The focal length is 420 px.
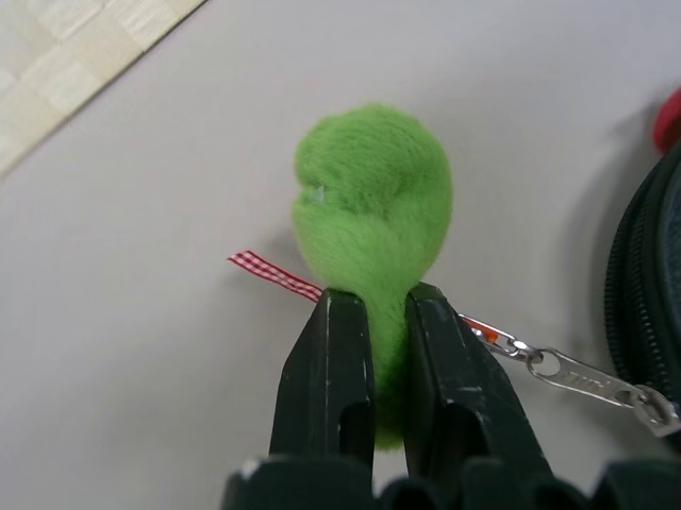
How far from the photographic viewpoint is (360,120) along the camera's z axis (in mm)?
90

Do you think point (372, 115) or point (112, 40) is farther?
point (112, 40)

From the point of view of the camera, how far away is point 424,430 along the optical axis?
66mm

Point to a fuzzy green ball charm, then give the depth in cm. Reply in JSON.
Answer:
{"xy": [372, 202], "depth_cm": 8.8}

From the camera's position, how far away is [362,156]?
0.087m

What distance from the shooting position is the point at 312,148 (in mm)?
93

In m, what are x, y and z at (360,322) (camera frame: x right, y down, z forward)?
(0.004, 0.012, 0.074)

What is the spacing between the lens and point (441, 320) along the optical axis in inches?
2.93

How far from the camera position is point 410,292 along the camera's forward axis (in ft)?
0.273

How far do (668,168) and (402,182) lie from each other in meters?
0.100

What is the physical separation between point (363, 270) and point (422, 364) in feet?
0.074

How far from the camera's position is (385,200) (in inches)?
3.48

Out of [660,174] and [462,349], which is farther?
[660,174]

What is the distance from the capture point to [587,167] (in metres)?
0.151

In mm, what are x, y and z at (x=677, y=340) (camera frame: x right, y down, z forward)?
(89, 22, 108)

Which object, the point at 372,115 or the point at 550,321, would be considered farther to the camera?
the point at 550,321

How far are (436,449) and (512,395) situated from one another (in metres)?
0.015

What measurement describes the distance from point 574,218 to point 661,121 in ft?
0.151
